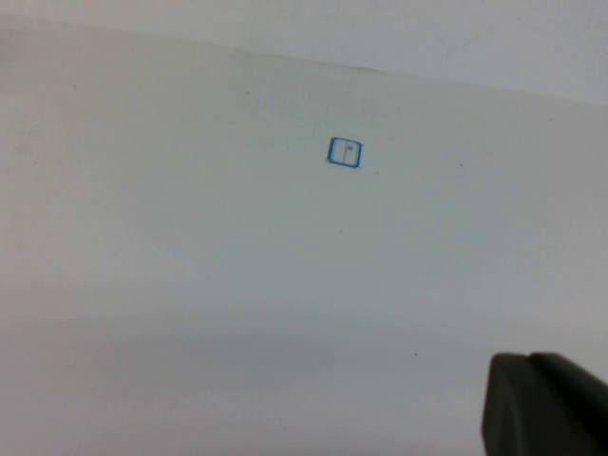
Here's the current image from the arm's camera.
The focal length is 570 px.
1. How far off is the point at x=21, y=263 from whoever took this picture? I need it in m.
Looks like 0.316 m.
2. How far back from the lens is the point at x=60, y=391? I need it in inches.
I'd estimate 10.6 in.
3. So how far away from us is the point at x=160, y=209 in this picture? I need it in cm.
36.7 cm.
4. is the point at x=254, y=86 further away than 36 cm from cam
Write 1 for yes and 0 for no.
1
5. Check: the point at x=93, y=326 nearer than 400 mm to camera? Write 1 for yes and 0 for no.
1
